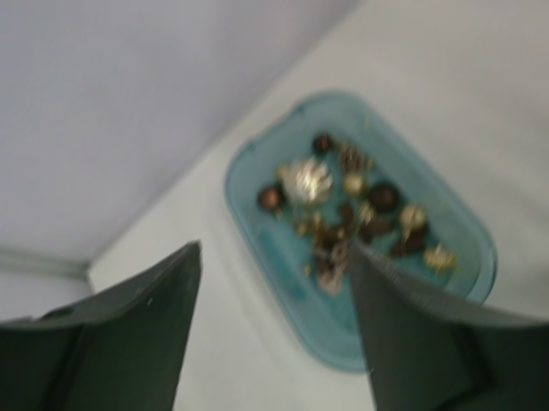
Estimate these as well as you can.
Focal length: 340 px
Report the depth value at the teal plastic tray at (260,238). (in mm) 494 millimeters
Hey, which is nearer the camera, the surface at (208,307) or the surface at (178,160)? the surface at (208,307)
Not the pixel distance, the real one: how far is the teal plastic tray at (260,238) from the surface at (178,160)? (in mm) 291 millimeters
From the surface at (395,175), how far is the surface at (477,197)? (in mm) 112 millimeters
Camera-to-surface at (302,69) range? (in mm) 651 millimeters
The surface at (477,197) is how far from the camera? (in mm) 459 millimeters
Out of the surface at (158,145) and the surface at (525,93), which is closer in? the surface at (525,93)
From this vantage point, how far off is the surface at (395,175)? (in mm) 488 millimeters
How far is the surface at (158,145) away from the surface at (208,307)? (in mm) 310 millimeters
